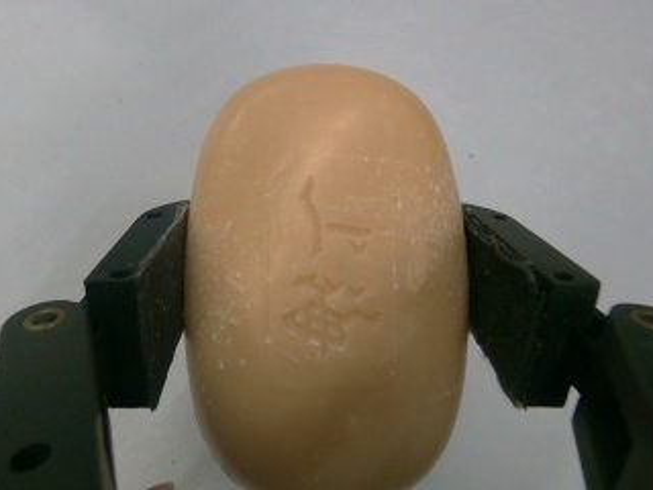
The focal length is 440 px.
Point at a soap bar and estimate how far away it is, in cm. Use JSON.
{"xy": [327, 272], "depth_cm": 7.7}
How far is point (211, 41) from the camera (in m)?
0.19
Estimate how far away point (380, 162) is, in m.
0.08
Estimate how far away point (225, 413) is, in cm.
7.9
